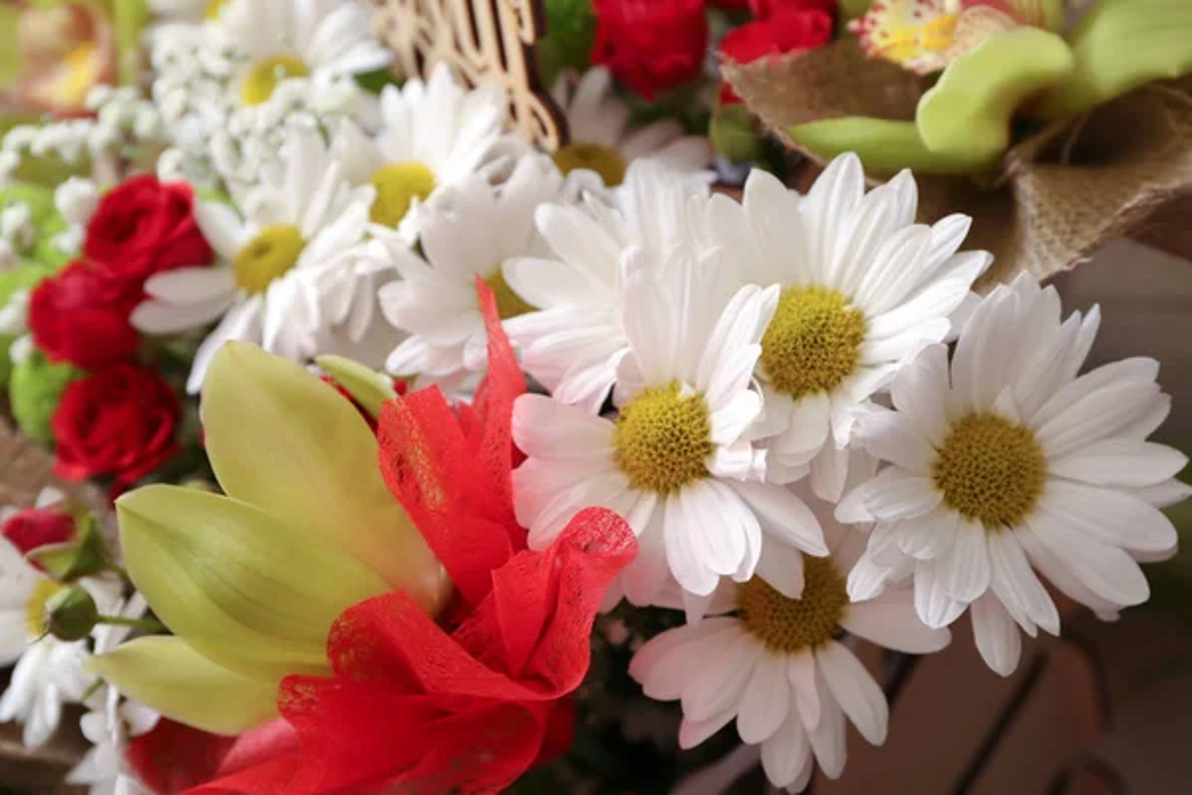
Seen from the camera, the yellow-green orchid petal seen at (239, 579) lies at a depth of 266 mm.
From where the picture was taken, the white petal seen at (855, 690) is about 283 mm away.
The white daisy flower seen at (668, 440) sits 275 mm from the camera.
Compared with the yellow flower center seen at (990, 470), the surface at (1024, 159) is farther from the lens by 51 mm.
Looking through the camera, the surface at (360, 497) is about 288 mm away.
